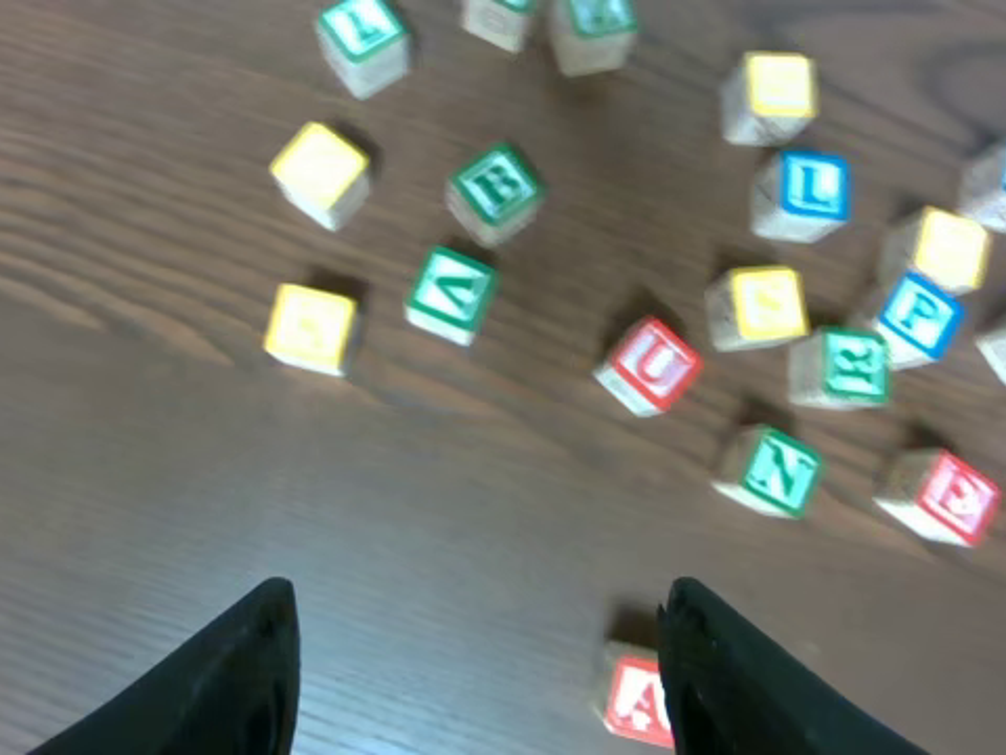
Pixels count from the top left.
- Counting pixel columns from the left edge, does the blue-lettered block at pixel (801,187) come after the middle column?
= yes
- If this image were rotated 180 degrees, on which side of the blue-lettered block at pixel (801,187) would the cube at pixel (648,370) be, left or right?
= right
